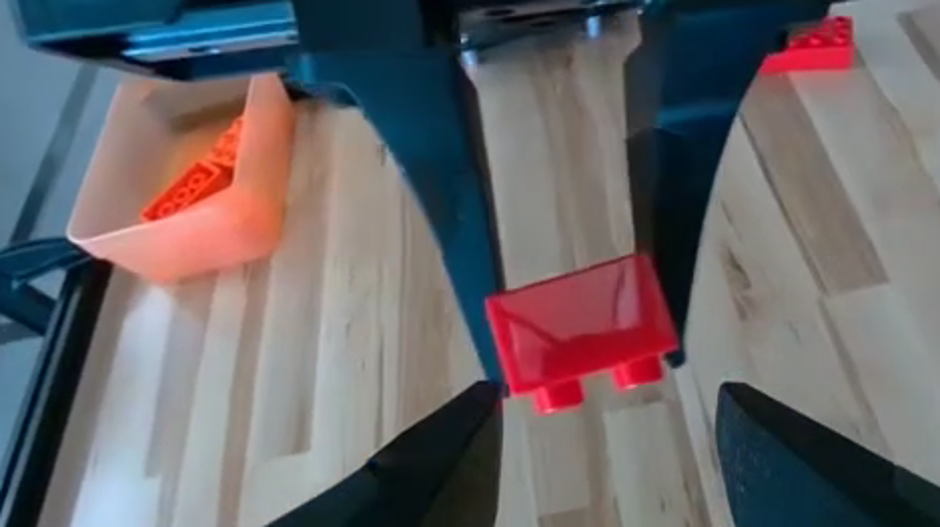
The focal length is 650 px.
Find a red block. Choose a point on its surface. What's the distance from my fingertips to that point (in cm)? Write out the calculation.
Where the fingertips would meet: pixel (621, 416), depth ≈ 11.0 cm
Red block: pixel (582, 325), depth ≈ 11.6 cm
Ahead = object depth - fingertip depth = 11.6 - 11.0 = 0.6 cm
Right of the fingertips ≈ -0.6 cm
Down from the fingertips ≈ -1.5 cm
Straight-line distance = √(ahead² + right² + down²) = √(0.6² + (-0.6)² + (-1.5)²) = 1.7 cm
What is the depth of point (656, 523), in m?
0.329
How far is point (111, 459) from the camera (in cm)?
41.7
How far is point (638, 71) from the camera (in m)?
0.135
